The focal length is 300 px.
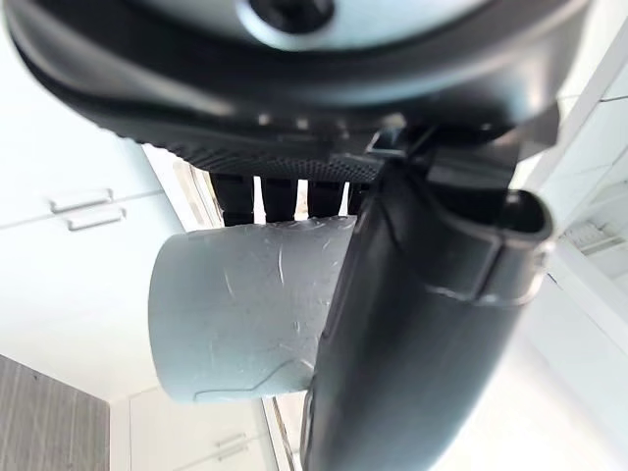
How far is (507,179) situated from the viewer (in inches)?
2.11

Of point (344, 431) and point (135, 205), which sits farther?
point (135, 205)

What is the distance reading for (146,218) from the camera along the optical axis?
821mm

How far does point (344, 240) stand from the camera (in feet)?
0.341

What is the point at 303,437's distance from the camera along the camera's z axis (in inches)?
3.52

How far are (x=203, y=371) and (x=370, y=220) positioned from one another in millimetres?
72

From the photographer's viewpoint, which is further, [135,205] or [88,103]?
[135,205]

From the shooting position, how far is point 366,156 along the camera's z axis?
60 millimetres

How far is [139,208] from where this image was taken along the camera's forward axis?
2.598ft

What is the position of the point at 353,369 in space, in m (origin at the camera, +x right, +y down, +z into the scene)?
(0.006, 0.026, 0.064)

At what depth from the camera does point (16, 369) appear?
100.6 centimetres

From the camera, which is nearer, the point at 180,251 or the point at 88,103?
the point at 88,103

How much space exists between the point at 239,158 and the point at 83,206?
0.868m

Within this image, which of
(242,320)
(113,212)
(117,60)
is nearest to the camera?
(117,60)

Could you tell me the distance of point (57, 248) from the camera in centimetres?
79.1

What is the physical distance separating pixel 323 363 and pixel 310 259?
36 mm

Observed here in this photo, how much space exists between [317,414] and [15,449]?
53.87 inches

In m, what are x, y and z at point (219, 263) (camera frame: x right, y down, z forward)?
(-0.037, 0.006, 0.102)

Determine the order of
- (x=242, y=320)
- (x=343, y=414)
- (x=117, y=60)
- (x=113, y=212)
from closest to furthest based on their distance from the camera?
1. (x=117, y=60)
2. (x=343, y=414)
3. (x=242, y=320)
4. (x=113, y=212)

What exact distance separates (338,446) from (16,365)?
1.465 metres

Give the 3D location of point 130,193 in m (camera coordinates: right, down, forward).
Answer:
(-0.490, -0.131, 0.751)

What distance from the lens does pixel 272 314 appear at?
0.312 feet
